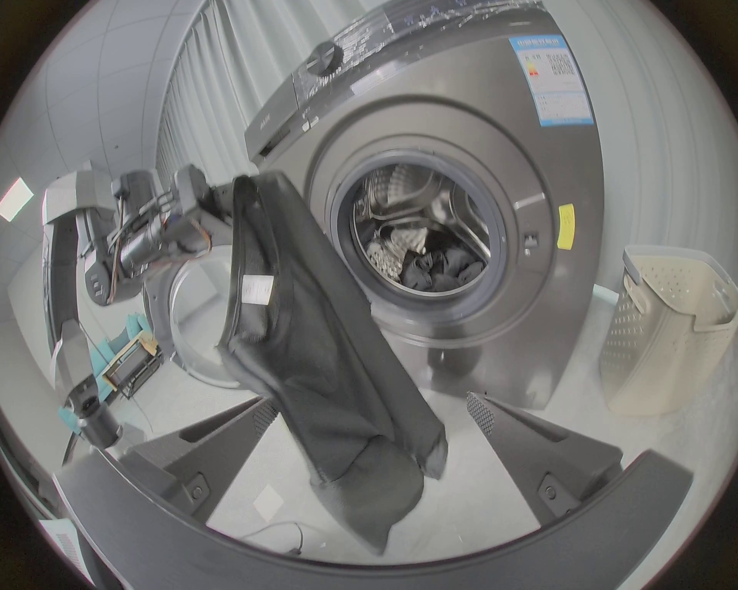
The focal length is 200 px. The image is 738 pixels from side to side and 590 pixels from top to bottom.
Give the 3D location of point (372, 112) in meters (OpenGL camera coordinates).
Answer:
(0.004, 0.254, -0.218)

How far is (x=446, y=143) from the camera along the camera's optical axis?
20.5 cm

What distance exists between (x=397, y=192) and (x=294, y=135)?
357 millimetres

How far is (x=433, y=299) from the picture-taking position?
43.7 cm

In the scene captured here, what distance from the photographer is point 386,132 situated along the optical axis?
9.11 inches

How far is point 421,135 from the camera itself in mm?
213

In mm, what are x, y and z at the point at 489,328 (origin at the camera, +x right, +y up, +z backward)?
(214, -62, -323)

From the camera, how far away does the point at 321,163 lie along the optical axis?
1.029ft

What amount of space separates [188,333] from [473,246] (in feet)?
2.499

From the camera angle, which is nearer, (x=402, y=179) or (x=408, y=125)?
(x=408, y=125)

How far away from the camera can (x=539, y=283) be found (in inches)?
9.14

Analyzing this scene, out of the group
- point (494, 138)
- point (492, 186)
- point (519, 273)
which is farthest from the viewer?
point (519, 273)

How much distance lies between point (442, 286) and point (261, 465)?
0.806m

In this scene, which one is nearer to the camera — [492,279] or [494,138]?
[494,138]

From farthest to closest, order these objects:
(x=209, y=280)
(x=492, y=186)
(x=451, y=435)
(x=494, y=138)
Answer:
(x=451, y=435) → (x=209, y=280) → (x=492, y=186) → (x=494, y=138)

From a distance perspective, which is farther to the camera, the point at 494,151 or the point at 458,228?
the point at 458,228

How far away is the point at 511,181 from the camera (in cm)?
19.0

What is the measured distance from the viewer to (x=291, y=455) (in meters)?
0.508

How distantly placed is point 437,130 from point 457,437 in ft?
2.078

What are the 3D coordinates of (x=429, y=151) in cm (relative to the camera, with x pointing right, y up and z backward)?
(7.7, 18.5, -21.9)

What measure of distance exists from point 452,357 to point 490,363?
81 millimetres

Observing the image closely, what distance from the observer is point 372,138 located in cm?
24.6

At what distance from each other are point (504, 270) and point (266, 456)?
85.0 centimetres
